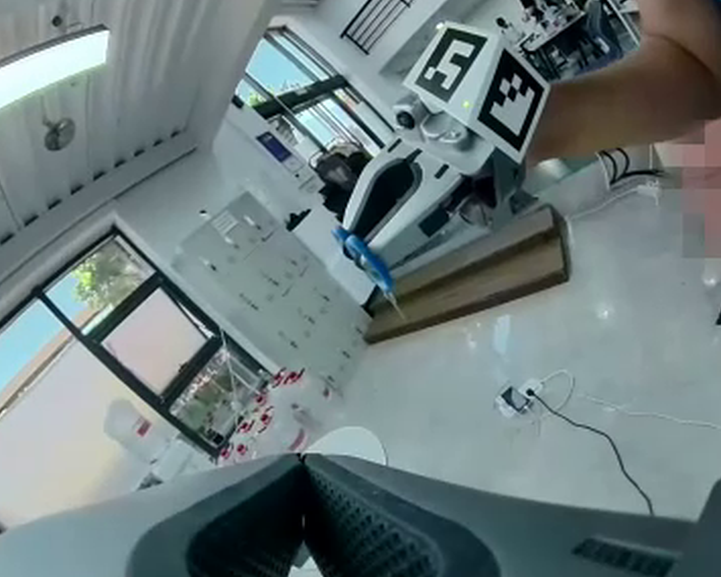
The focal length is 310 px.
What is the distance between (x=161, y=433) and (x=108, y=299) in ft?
5.116

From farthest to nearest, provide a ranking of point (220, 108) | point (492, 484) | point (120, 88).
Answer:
1. point (220, 108)
2. point (120, 88)
3. point (492, 484)

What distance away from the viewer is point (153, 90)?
2139 mm

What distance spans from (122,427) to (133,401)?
0.724 m

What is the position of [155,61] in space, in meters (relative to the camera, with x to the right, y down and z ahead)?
(-1.609, -1.949, 1.873)

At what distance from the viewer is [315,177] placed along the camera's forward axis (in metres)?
4.539

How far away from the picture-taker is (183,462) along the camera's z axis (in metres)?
1.921

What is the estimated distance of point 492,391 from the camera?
5.903 feet

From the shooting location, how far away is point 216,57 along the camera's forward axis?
238.3 cm

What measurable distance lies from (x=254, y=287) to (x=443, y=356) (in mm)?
1747

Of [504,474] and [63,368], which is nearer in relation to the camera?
[504,474]

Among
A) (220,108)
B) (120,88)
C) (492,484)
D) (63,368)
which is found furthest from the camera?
(220,108)

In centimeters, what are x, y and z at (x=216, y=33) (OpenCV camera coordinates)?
(-121.2, -239.8, 217.0)

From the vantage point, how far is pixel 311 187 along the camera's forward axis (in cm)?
441.0

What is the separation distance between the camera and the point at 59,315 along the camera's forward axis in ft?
6.724

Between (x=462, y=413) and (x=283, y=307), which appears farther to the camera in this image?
(x=283, y=307)

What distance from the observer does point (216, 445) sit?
8.782ft

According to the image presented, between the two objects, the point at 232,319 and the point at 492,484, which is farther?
the point at 232,319

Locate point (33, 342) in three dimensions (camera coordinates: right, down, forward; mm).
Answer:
(-3018, 483, 1852)

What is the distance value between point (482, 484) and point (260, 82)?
6890mm

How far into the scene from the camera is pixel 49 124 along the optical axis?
106.0cm

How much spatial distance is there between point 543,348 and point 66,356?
3.886 m

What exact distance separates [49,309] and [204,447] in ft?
6.916
